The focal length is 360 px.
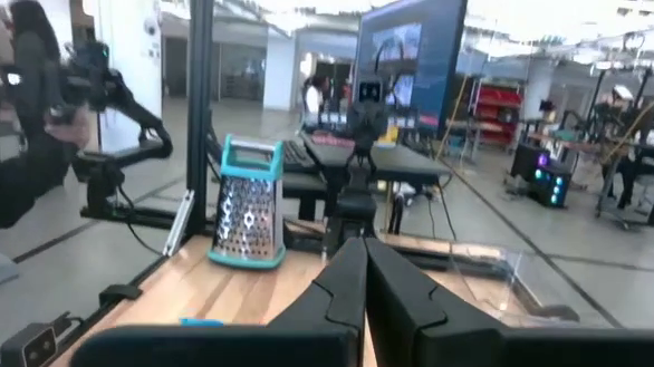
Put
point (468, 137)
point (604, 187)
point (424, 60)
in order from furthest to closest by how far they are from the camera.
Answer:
point (468, 137) → point (604, 187) → point (424, 60)

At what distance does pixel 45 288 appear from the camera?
1824 mm

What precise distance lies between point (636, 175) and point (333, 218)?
5257mm

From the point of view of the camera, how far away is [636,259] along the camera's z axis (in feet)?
11.081

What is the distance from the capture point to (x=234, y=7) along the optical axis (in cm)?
491.6

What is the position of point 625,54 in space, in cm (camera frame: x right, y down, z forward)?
(391.4, -169.7, 471.4)

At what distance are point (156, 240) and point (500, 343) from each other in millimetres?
871

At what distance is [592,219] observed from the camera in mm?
4438

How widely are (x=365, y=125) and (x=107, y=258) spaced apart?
7.034ft

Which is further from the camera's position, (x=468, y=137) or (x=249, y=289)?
(x=468, y=137)

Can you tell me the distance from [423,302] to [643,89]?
19.921ft

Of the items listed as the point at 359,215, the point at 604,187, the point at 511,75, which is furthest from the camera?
the point at 511,75

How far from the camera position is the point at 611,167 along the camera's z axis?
14.898 ft

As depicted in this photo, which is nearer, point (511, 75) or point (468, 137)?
point (511, 75)

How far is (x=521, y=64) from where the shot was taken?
5.142 metres

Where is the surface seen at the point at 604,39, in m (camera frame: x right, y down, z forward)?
(3.671, -1.905, 4.765)

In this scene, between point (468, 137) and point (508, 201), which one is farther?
point (468, 137)

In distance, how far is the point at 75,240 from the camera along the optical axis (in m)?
2.312

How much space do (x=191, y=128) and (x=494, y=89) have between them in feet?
17.987

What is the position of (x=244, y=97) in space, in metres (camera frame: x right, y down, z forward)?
(-1.151, -1.205, 5.135)

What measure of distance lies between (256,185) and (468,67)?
533.8 centimetres

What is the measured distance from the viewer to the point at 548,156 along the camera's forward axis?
4820 mm

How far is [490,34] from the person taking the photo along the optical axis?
199.22 inches
